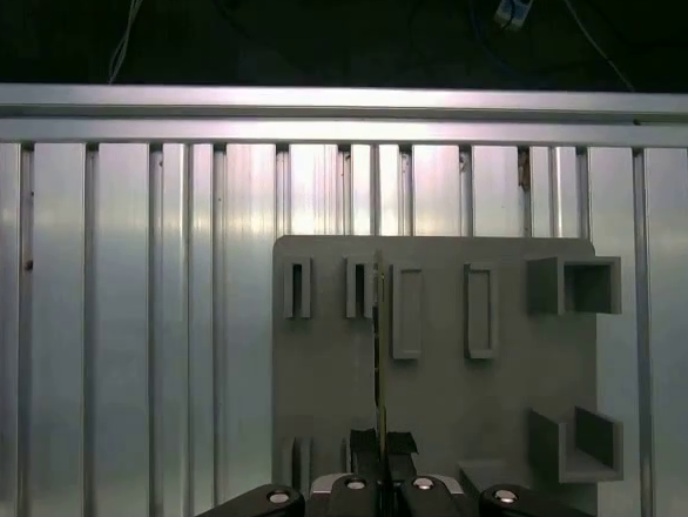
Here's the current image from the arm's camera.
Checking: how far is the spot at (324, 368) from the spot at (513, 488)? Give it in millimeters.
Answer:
187 millimeters
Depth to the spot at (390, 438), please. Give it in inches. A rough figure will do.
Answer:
6 inches
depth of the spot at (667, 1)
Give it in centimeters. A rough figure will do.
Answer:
119 centimeters
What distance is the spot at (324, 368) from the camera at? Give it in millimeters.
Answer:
286 millimeters
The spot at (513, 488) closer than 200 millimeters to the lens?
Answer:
Yes
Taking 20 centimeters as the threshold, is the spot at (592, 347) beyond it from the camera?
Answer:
Yes
